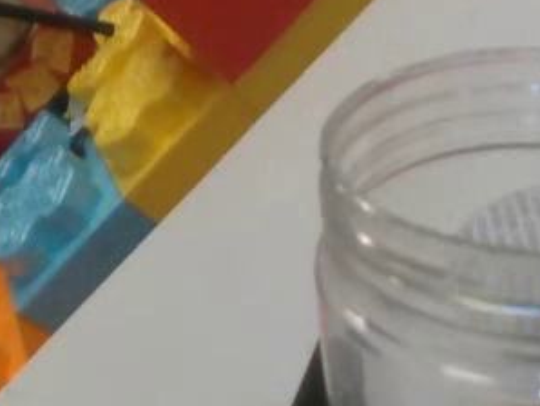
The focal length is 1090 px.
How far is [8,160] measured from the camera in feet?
3.63

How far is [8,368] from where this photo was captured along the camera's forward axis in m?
0.93

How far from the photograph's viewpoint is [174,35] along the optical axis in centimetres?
103.5

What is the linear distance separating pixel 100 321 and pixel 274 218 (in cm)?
14.5

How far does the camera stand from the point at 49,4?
1151mm

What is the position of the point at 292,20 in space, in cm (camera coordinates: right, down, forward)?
(2.0, -16.3, 97.3)

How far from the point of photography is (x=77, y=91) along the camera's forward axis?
3.621ft

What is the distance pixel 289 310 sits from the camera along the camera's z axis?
60.6 centimetres

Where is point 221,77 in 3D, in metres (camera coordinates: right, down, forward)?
(-0.043, -0.112, 0.975)

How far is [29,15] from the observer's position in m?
1.08

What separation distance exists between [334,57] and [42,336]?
0.43 metres

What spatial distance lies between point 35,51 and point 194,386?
1.902ft

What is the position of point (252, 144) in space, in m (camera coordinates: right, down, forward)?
(-0.011, -0.039, 0.728)

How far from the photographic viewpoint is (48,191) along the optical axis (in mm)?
1013

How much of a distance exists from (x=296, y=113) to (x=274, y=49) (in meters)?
0.28

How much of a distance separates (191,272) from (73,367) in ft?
0.33

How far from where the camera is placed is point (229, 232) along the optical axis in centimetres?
68.6
